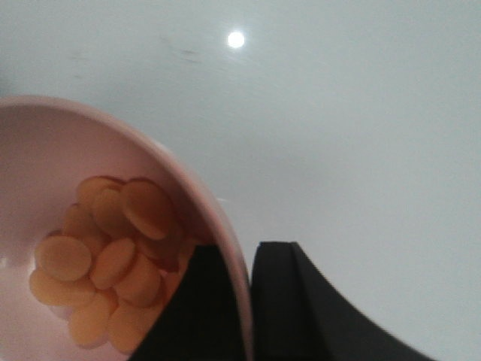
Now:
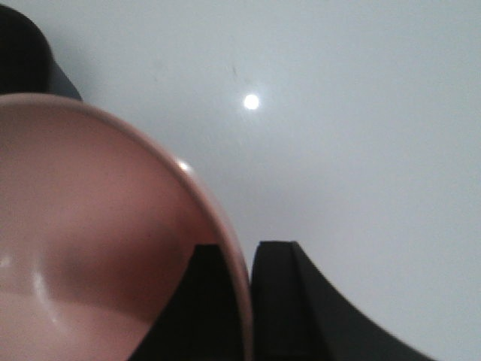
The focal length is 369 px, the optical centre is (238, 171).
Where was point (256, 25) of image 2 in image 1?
out of view
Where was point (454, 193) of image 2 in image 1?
[475, 159]
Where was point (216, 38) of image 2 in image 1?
[156, 22]
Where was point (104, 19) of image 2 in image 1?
[19, 29]
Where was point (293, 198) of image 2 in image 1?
[284, 203]
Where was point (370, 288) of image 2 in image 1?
[391, 293]
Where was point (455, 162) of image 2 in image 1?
[472, 119]
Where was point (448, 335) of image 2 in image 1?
out of view
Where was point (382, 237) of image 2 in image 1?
[395, 230]
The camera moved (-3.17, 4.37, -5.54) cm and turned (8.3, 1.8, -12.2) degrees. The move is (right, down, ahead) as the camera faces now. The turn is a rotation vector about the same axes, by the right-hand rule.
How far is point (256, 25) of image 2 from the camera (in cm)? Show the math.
Same point in image 1: out of view, so can't triangulate
Depth by eye ≈ 37.4 cm
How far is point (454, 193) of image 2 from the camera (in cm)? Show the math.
Same point in image 1: (475, 159)
Lens distortion: small
Without the rotation = (475, 159) rotated by (-8.3, -1.8, 12.2) degrees = (454, 261)
Parallax in y = 261 − 193 = 68 px
Pixels from centre = 261 − 171 = 90 px
Depth = (focal length × move down − pixels from centre × move ahead) ÷ parallax = (369 × 4.37 − 90 × (-5.54)) ÷ 68 = (1612.53 − (-498.6)) ÷ 68 = 2111.13 ÷ 68 = 31.0 cm
